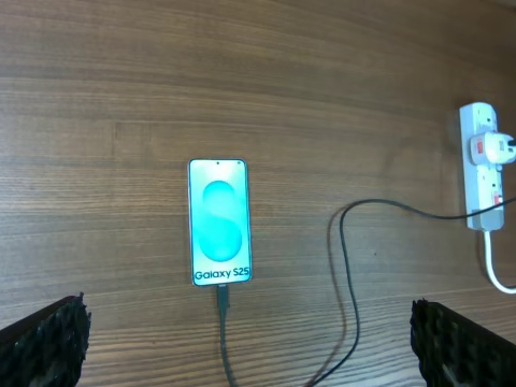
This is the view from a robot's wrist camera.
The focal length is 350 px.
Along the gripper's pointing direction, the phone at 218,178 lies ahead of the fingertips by 31 centimetres.
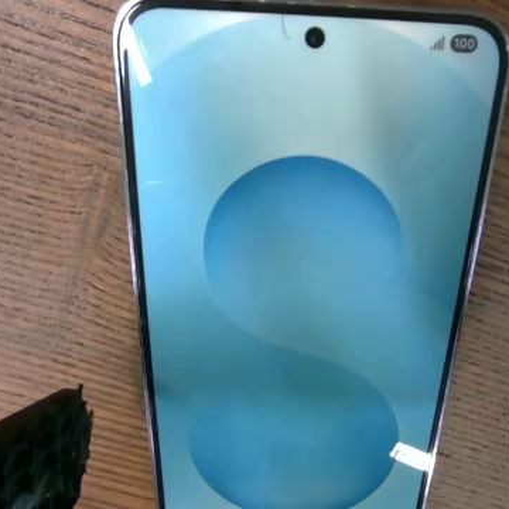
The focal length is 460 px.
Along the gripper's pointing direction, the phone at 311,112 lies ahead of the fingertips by 2 centimetres.
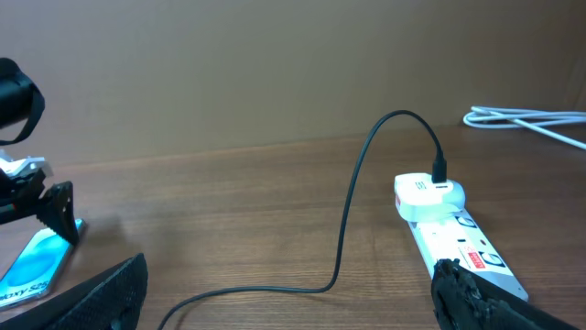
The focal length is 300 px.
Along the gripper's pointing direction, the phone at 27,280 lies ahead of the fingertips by 19 centimetres.
